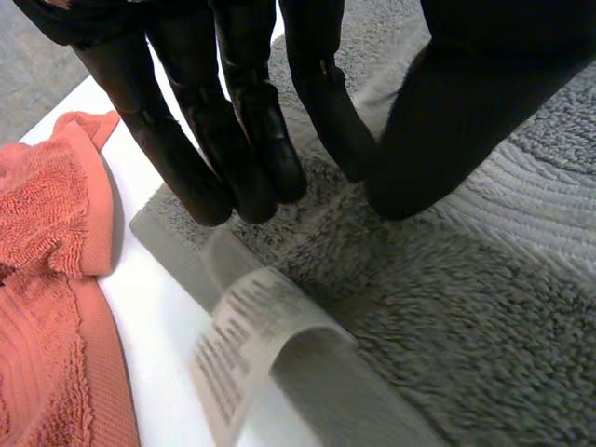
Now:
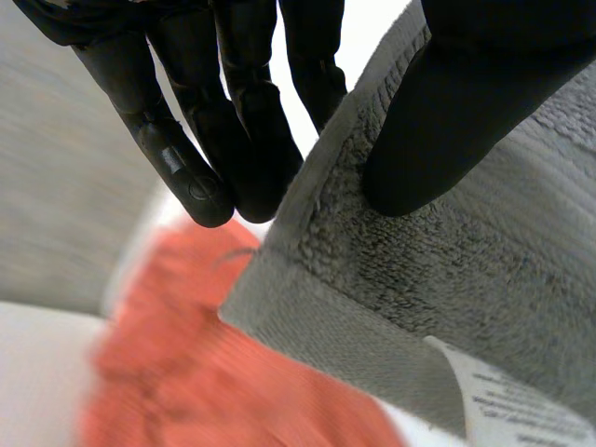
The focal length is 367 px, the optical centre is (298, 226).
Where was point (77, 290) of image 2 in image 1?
out of view
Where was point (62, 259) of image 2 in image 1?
out of view
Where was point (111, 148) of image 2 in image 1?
[20, 48]
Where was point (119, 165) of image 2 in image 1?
[27, 74]
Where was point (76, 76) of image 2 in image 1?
out of view
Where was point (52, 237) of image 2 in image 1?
out of view
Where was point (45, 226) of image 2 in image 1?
out of view
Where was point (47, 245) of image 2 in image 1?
out of view
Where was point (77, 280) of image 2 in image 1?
out of view
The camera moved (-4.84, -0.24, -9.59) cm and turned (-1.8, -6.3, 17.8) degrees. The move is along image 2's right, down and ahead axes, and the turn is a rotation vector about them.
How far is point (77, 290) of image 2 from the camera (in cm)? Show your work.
Same point in image 1: out of view, so can't triangulate
Depth ≈ 61.5 cm
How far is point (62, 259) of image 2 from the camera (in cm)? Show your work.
Same point in image 1: out of view, so can't triangulate
Depth ≈ 58.4 cm
